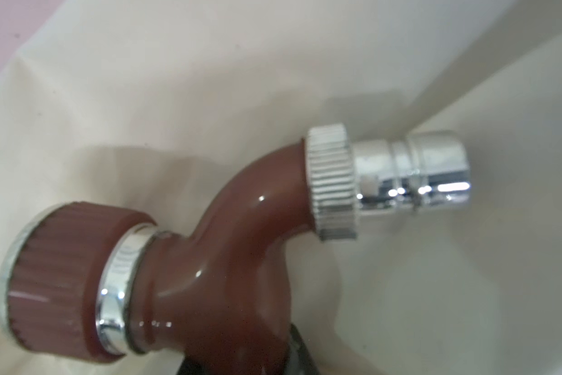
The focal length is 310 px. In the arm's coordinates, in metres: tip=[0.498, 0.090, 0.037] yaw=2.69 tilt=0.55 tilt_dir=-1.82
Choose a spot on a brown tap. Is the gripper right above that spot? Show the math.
Brown tap: at (225, 262)
Going straight down, the gripper lands at: (244, 342)
Error right in the image ≈ -0.002 m
Error up in the image ≈ 0.029 m
Image right, in the arm's axes = (cos(yaw), sin(yaw)) = (cos(2.69), sin(2.69)) = (-0.900, 0.436)
Image up, in the arm's axes = (-sin(yaw), cos(yaw)) = (-0.436, -0.900)
Move = error right × image right + error up × image up = -0.002 × (-0.900, 0.436) + 0.029 × (-0.436, -0.900) = (-0.011, -0.027) m
Goal = tip + move = (0.498, 0.090) + (-0.011, -0.027) = (0.487, 0.063) m
Distance to move = √((-0.011)² + (-0.027)²) = 0.029 m
Lined up (within 0.02 m)? 0.029 ≥ 0.02, so no
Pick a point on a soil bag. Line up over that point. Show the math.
Soil bag: at (282, 21)
Going straight down, the gripper lands at: (244, 342)
Error right in the image ≈ 0.012 m
Error up in the image ≈ 0.099 m
Image right, in the arm's axes = (cos(yaw), sin(yaw)) = (cos(2.69), sin(2.69)) = (-0.900, 0.436)
Image up, in the arm's axes = (-sin(yaw), cos(yaw)) = (-0.436, -0.900)
Move = error right × image right + error up × image up = 0.012 × (-0.900, 0.436) + 0.099 × (-0.436, -0.900) = (-0.054, -0.084) m
Goal = tip + move = (0.498, 0.090) + (-0.054, -0.084) = (0.444, 0.006) m
Distance to move = √((-0.054)² + (-0.084)²) = 0.100 m
Lined up before the move (within 0.02 m)? 0.100 ≥ 0.02, so no
